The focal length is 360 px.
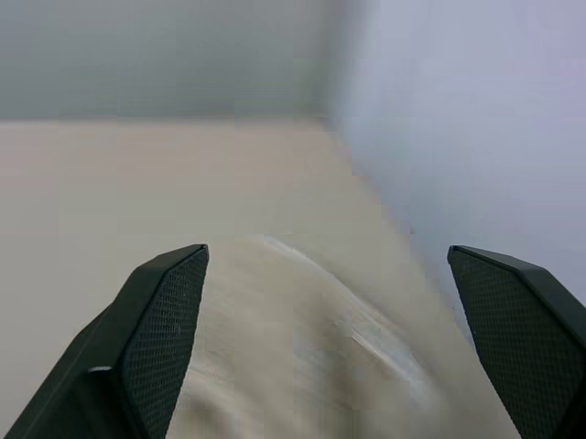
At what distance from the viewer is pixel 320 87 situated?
0.843m

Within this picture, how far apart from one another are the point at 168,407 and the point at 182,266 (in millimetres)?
30

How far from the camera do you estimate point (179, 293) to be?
0.272ft

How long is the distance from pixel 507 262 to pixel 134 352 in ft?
0.260

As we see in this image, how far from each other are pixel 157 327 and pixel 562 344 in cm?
7.3

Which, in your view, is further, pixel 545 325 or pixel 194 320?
pixel 194 320

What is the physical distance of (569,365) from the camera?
0.061 metres

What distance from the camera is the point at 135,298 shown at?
2.71 inches

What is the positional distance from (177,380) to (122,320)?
0.92 inches

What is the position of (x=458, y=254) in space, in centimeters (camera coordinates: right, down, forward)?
(4.7, 1.0, 10.0)

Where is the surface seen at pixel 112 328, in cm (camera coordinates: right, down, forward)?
(-3.1, 1.9, 6.3)

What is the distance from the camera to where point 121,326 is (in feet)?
0.206

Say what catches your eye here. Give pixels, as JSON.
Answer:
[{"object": "towel", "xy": [302, 347]}]

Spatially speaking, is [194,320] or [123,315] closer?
[123,315]

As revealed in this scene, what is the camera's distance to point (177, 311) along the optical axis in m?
0.081

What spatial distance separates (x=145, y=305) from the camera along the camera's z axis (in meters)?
0.066

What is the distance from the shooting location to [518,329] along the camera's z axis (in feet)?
0.241
